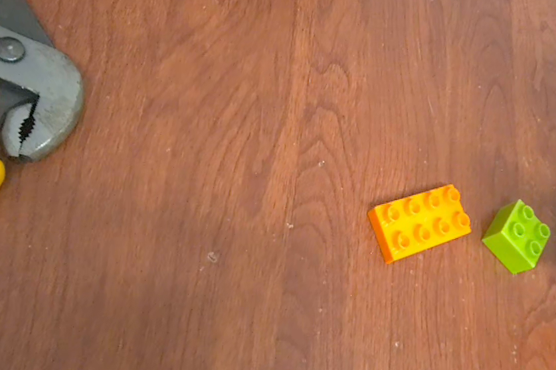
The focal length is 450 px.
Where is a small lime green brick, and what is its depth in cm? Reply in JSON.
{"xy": [515, 239], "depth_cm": 29.0}
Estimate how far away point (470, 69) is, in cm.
34.0
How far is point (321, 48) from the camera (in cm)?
28.8
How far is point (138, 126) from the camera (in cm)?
22.8
